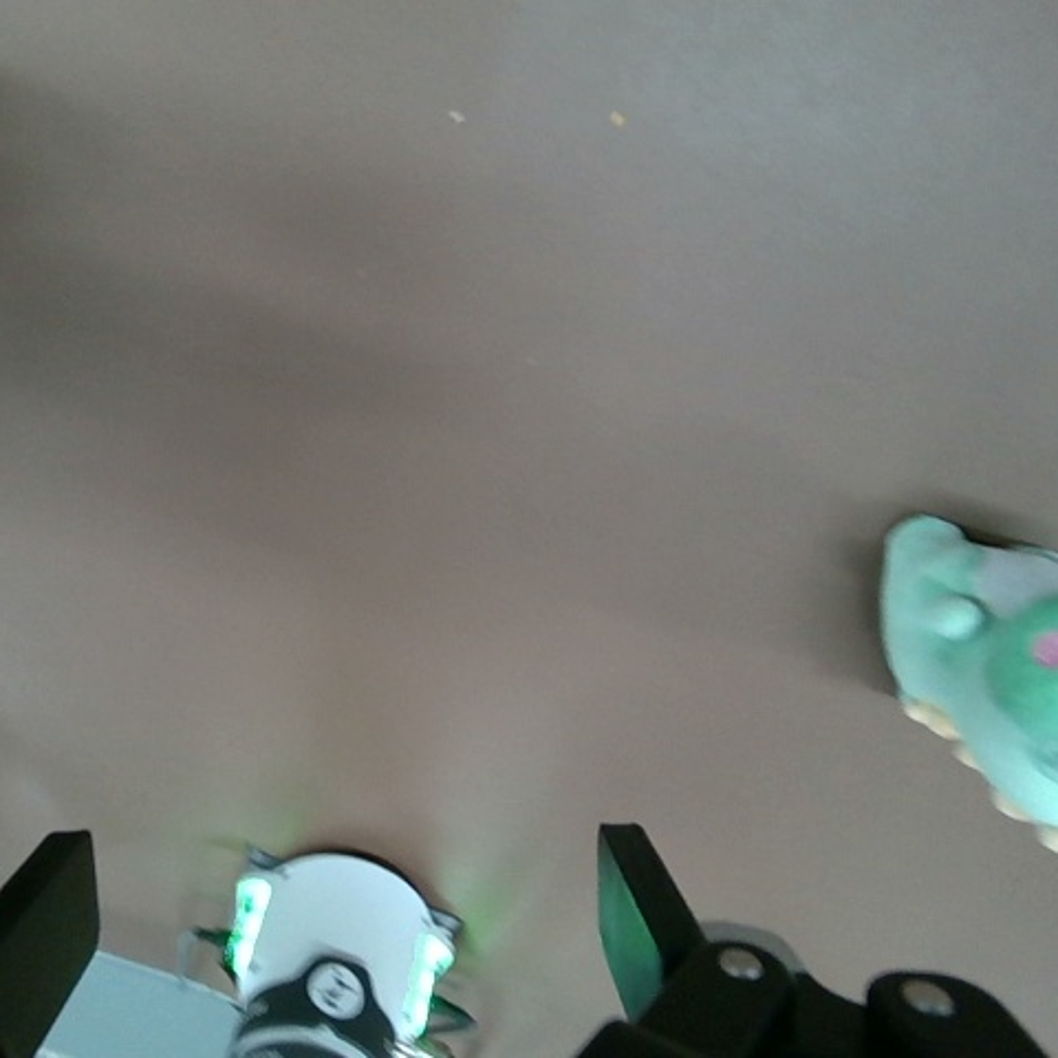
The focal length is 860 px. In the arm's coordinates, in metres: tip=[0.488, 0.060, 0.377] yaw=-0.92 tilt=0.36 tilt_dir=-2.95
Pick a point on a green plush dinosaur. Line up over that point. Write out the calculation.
Green plush dinosaur: at (995, 629)
Where the gripper would land: (487, 361)
Gap right in the picture ≈ 0.264 m
Gap up in the picture ≈ -0.101 m
Picture right, in the arm's axes = (cos(yaw), sin(yaw)) = (cos(-0.92), sin(-0.92)) = (0.606, -0.796)
Picture up, in the arm's axes = (-sin(yaw), cos(yaw)) = (0.796, 0.606)
Move = gap right × picture right + gap up × picture up = 0.264 × (0.606, -0.796) + (-0.101) × (0.796, 0.606) = (0.080, -0.271) m
New position = tip + move = (0.488, 0.060) + (0.080, -0.271) = (0.568, -0.211) m
Length of the move = √(0.080² + (-0.271)²) = 0.283 m
Lined up before moving (within 0.02 m)? 0.283 ≥ 0.02, so no
